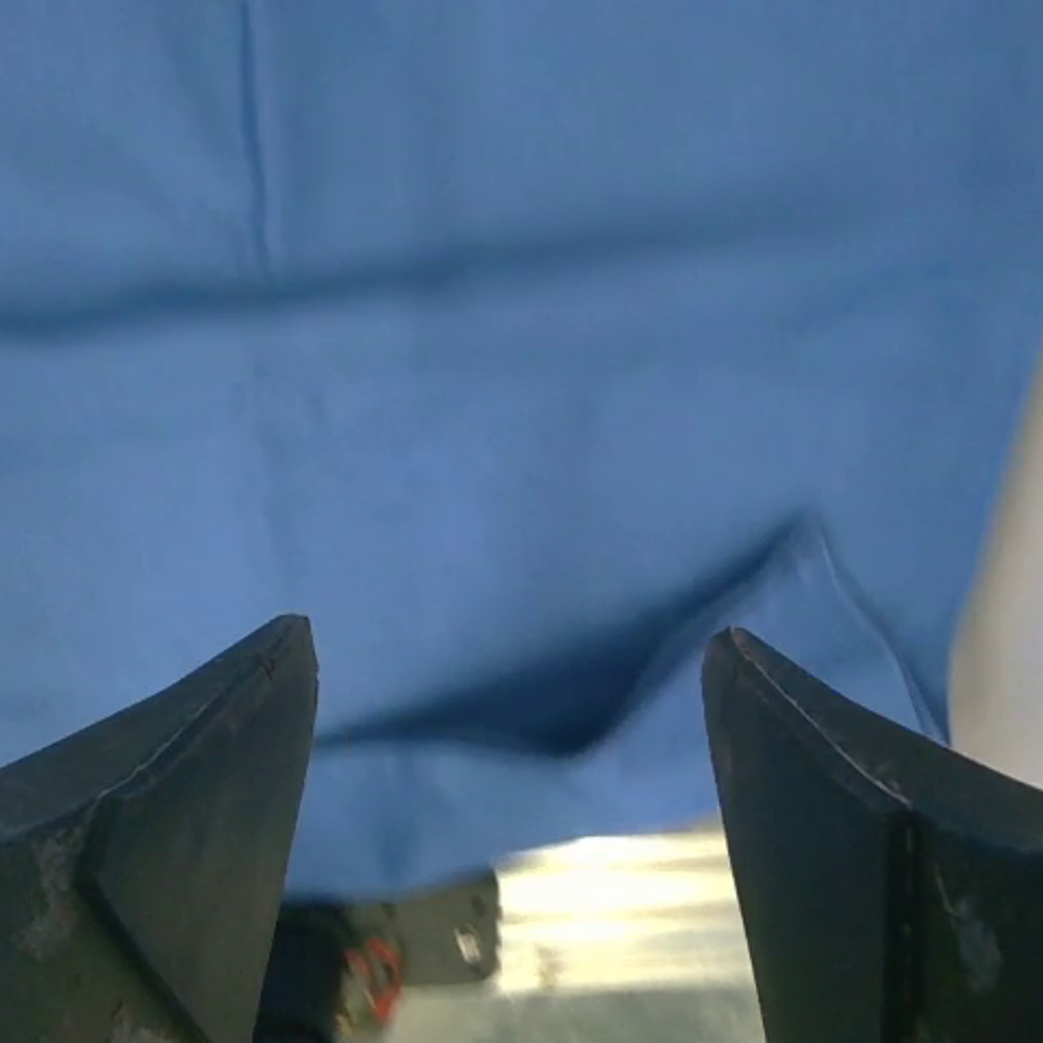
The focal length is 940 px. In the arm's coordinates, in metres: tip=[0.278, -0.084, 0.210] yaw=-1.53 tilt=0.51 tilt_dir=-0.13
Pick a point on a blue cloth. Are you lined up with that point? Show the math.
Blue cloth: pixel (470, 327)
Going straight down, the gripper lands at: (462, 384)
Error right in the image ≈ 0.003 m
Error up in the image ≈ 0.020 m
Image right, in the arm's axes = (cos(yaw), sin(yaw)) = (cos(-1.53), sin(-1.53)) = (0.041, -0.999)
Image up, in the arm's axes = (-sin(yaw), cos(yaw)) = (0.999, 0.041)
Move = error right · image right + error up · image up = 0.003 · (0.041, -0.999) + 0.020 · (0.999, 0.041) = (0.020, -0.002) m
Goal = tip + move = (0.278, -0.084) + (0.020, -0.002) = (0.298, -0.086) m
Distance to move = √(0.020² + (-0.002)²) = 0.02010 m
Lined up (within 0.02 m)? 0.02010 ≥ 0.02, so no
